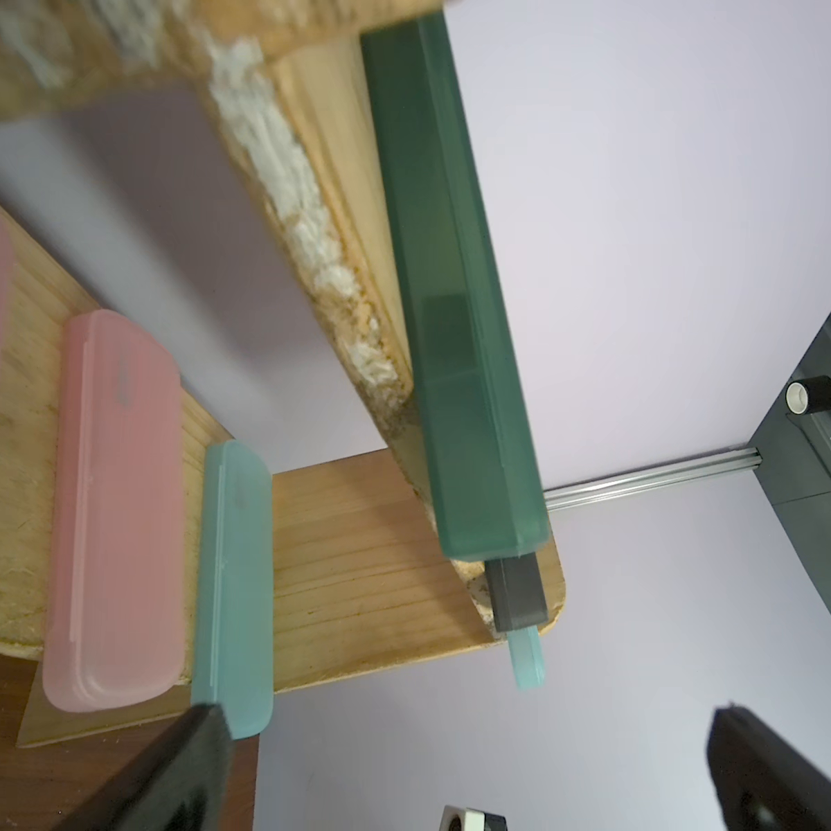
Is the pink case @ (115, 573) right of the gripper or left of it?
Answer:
Left
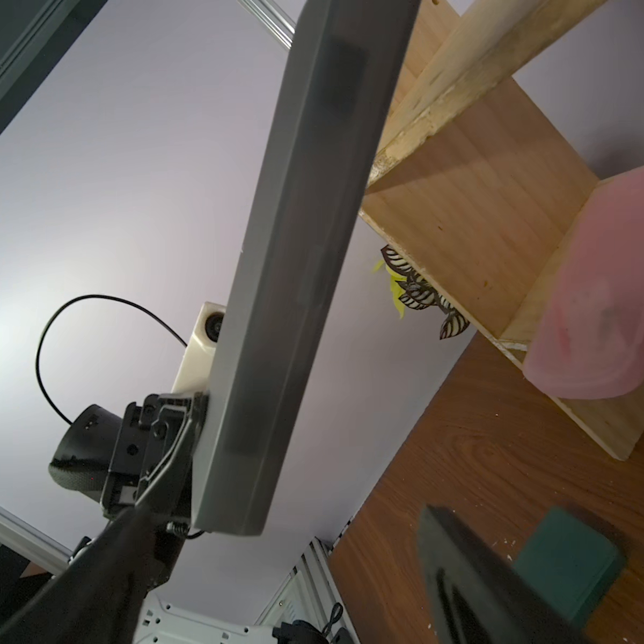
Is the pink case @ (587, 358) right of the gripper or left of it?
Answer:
Right
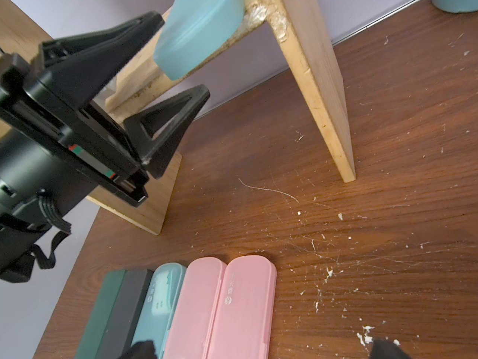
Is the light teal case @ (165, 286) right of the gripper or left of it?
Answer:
Left
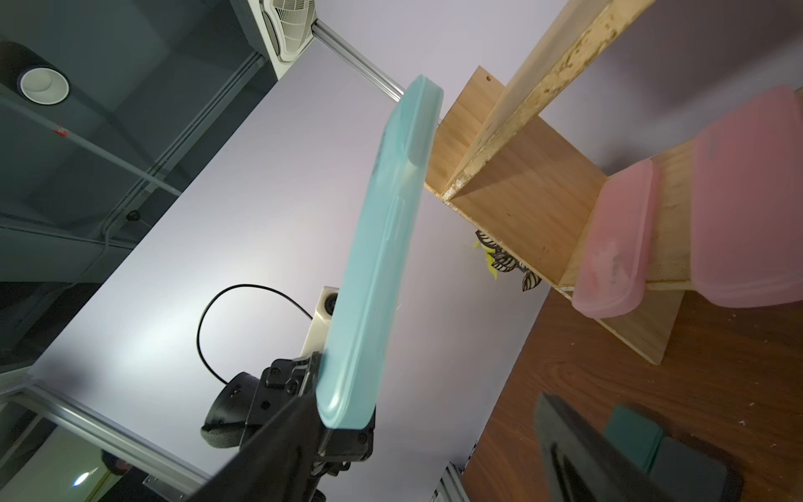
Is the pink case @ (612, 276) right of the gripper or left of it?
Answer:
Right
